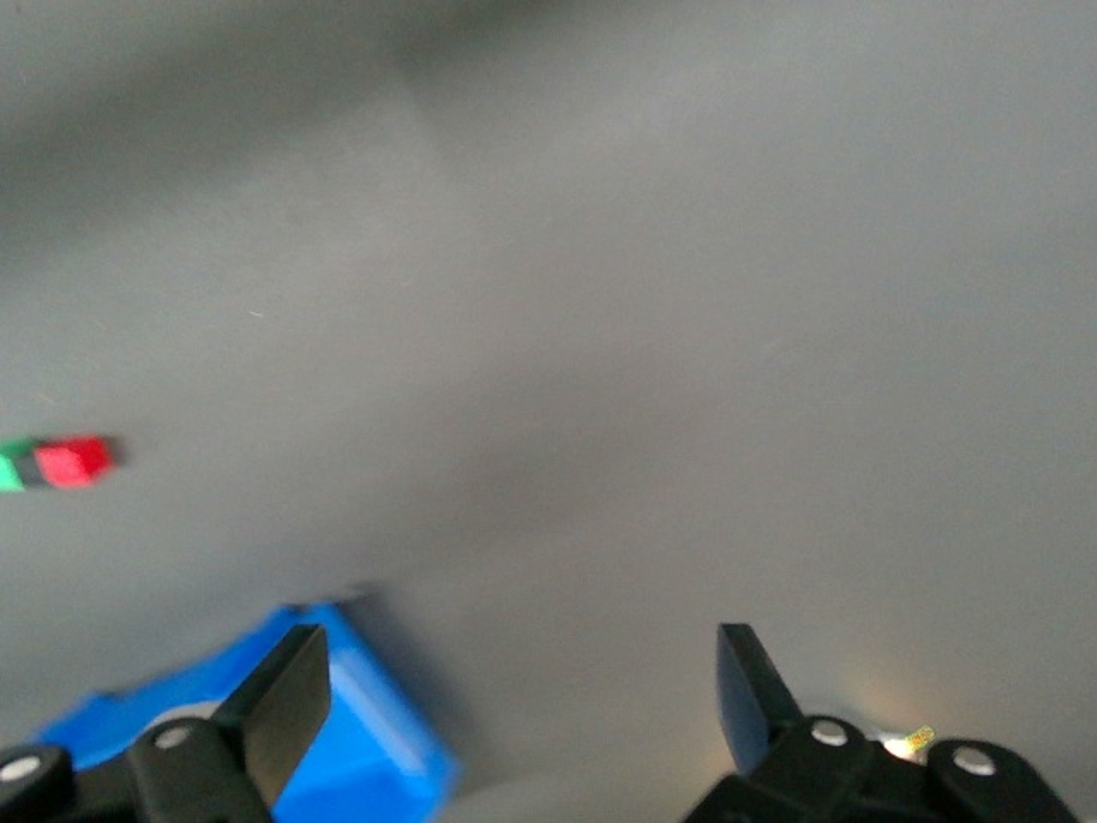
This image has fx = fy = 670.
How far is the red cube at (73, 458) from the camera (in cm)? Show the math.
True size ~ 4.7 cm
Endpoints: (70, 438), (77, 485)
Apparent size = sqrt((77 - 70)**2 + (485 - 438)**2) = 48 px
Distance = focal length * true size / apparent size = 670 * 4.7 / 48 = 65.6 cm
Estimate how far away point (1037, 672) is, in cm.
68.3
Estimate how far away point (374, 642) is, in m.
0.709
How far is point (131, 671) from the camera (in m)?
0.741
